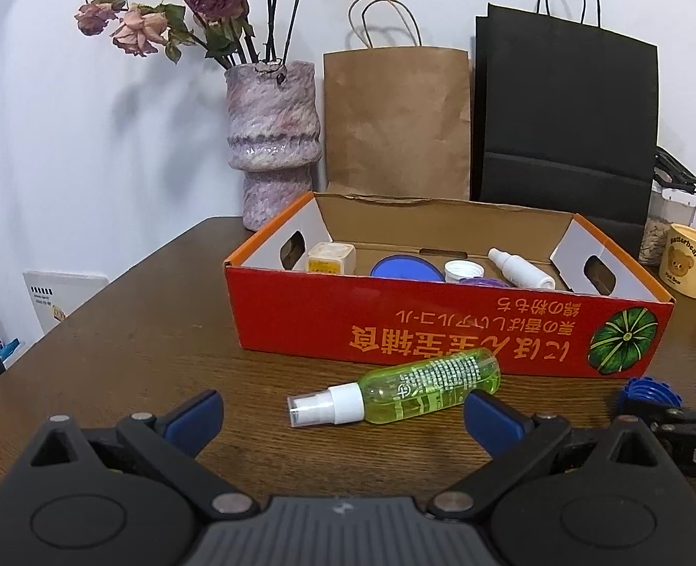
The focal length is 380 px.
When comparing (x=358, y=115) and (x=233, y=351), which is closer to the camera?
(x=233, y=351)

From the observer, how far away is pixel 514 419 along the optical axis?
0.327ft

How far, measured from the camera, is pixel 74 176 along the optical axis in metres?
0.676

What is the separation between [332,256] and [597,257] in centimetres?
27.1

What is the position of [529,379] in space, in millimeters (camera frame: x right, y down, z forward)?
(130, 68, 243)

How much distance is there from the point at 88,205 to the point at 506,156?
0.836 metres

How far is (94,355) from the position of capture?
268 mm

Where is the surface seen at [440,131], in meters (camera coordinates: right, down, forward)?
(0.122, -0.202, 0.464)

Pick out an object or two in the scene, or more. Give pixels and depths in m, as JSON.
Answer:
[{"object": "small yellow tub", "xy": [330, 258], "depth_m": 0.355}, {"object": "brown paper bag", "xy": [398, 118], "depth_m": 0.472}, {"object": "white cap", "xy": [464, 271], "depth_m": 0.366}, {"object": "white bottle", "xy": [519, 267], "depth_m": 0.358}, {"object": "black paper bag", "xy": [568, 108], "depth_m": 0.379}, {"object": "red cardboard box", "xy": [448, 326], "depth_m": 0.236}]

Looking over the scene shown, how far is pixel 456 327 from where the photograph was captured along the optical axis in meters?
0.235

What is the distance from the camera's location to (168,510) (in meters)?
0.051

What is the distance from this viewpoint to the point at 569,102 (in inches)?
14.76

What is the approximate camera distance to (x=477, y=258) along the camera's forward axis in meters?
0.440

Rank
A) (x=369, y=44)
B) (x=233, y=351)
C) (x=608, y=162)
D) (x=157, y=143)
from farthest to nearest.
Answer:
(x=157, y=143) → (x=369, y=44) → (x=608, y=162) → (x=233, y=351)

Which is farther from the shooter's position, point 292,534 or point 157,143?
point 157,143

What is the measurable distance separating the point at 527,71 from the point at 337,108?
0.267 metres

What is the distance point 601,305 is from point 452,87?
0.363m

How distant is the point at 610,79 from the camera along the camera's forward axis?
1.130 ft
